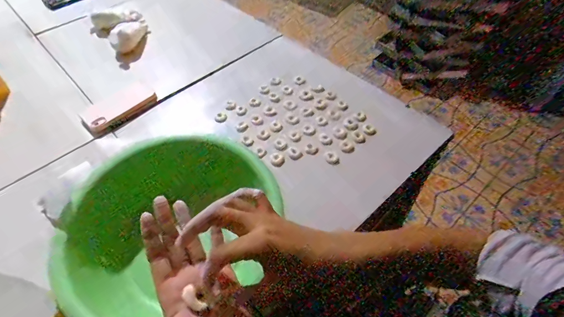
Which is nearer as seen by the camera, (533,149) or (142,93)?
(533,149)

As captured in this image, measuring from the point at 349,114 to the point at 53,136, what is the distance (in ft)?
1.98

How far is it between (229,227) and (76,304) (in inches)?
9.56

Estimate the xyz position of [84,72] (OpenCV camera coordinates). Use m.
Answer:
(-0.460, -0.200, 0.744)

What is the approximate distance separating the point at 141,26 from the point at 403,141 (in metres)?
0.75

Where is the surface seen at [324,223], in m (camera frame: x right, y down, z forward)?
(0.073, 0.111, 0.550)

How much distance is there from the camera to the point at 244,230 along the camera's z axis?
0.27 metres

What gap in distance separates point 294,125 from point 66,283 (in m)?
0.45

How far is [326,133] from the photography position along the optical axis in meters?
0.63

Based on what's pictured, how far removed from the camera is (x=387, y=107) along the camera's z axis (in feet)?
2.47

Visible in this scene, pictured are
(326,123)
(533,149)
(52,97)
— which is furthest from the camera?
(52,97)

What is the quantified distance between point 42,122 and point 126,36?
29.1cm

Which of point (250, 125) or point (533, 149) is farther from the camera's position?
point (250, 125)

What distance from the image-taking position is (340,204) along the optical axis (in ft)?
1.74

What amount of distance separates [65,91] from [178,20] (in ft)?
1.31

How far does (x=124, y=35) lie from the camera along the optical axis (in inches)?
31.44

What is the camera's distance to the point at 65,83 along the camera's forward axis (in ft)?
2.41

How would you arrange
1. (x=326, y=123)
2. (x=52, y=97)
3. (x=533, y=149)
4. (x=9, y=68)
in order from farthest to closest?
(x=9, y=68), (x=52, y=97), (x=326, y=123), (x=533, y=149)

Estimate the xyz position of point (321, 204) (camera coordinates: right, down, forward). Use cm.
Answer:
(6.7, 7.8, 54.5)

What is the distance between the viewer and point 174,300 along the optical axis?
277mm

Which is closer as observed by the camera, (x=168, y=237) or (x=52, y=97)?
(x=168, y=237)

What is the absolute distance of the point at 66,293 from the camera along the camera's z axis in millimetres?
375

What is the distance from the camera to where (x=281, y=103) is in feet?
2.26
